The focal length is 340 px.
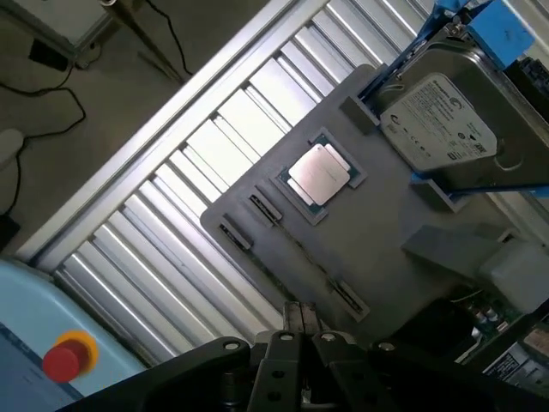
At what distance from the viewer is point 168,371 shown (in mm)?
87

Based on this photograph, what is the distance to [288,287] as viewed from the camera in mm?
305

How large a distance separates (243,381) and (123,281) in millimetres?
254

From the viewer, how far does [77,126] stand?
3.879ft

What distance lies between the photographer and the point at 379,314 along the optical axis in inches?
12.01

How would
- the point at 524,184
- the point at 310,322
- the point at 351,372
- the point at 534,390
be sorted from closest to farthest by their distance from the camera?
1. the point at 351,372
2. the point at 310,322
3. the point at 524,184
4. the point at 534,390

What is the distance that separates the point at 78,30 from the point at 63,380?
111.1cm

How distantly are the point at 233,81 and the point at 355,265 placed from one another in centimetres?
20.0

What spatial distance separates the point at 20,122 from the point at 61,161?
0.20 metres

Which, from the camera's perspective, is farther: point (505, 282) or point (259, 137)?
point (259, 137)

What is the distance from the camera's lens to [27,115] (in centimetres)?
118.7

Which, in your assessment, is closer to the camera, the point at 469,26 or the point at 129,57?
the point at 469,26

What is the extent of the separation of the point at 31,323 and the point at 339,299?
25.4cm

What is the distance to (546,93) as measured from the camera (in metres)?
0.15

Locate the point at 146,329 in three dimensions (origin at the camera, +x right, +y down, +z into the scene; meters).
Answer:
(-0.120, 0.112, 0.316)

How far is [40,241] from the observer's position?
12.17 inches

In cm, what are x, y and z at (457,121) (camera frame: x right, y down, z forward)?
(10.8, -5.2, 19.7)

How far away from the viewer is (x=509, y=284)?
167 millimetres

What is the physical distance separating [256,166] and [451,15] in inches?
7.30

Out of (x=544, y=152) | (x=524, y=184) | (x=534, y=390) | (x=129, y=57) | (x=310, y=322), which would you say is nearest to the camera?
(x=310, y=322)

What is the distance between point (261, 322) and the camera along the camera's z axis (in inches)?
12.43

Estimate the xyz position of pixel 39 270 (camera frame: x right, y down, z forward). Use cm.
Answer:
(-21.8, 5.7, 31.2)
